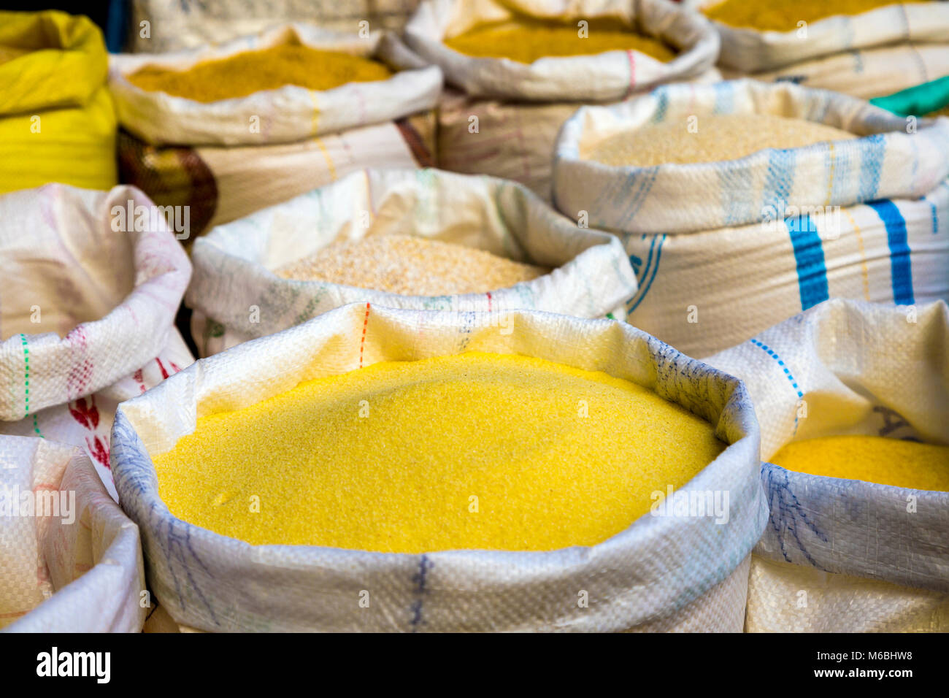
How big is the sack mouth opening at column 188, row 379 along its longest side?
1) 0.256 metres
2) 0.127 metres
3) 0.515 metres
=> 3) 0.515 metres
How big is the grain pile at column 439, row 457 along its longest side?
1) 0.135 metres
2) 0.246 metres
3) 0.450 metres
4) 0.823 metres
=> 3) 0.450 metres
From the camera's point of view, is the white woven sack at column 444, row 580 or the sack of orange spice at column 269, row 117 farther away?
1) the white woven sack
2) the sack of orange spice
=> 2) the sack of orange spice
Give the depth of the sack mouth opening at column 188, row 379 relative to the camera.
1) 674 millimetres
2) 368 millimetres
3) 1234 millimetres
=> 3) 1234 millimetres
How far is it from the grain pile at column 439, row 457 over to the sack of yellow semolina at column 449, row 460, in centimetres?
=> 1.0 centimetres.
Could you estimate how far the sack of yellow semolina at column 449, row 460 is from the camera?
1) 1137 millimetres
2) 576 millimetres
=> 1) 1137 millimetres
